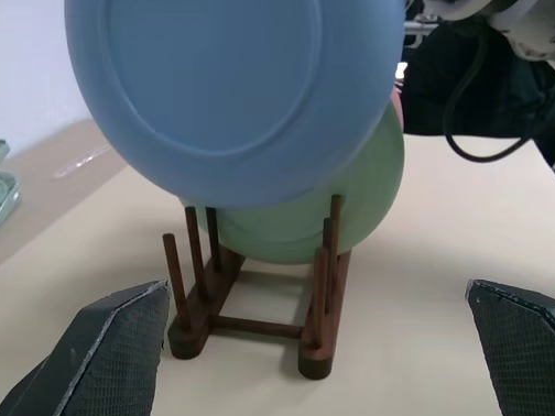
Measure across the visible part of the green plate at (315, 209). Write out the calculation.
Actual size ≈ 14.8 cm
Edges: (243, 254), (403, 155)
Size in pixels = √((403 − 243)² + (254 − 155)²) = 188 px
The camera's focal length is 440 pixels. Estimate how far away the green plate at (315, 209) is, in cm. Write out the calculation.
Depth = focal length × actual size ÷ size in pixels = 440 × 14.8 ÷ 188 = 34.6 cm
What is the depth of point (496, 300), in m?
0.090
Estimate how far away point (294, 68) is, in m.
0.200
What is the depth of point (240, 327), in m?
0.323
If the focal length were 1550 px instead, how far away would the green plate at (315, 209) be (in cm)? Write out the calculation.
Depth = focal length × actual size ÷ size in pixels = 1550 × 14.8 ÷ 188 = 122.0 cm
